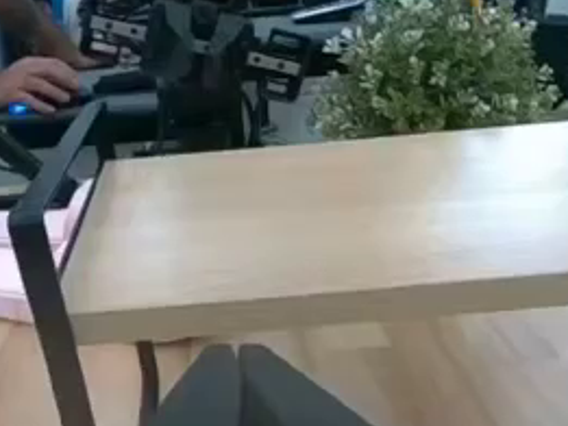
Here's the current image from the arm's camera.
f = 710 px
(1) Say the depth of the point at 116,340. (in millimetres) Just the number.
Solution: 217
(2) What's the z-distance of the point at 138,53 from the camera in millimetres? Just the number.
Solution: 577
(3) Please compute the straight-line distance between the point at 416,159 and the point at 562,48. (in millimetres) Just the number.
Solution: 4138
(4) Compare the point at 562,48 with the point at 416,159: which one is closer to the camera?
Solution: point at 416,159
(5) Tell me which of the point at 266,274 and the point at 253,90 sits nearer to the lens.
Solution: point at 266,274
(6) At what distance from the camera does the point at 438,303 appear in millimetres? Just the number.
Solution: 234
